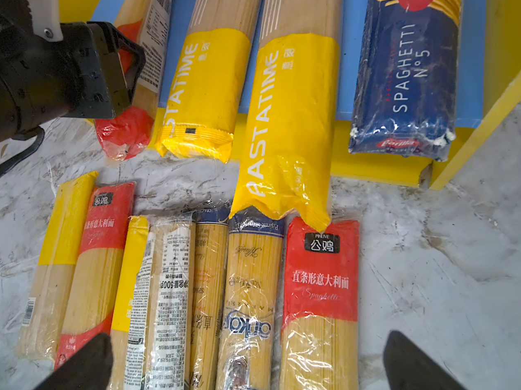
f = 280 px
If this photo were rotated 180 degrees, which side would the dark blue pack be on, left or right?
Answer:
Left
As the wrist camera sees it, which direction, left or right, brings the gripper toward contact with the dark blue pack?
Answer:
Right
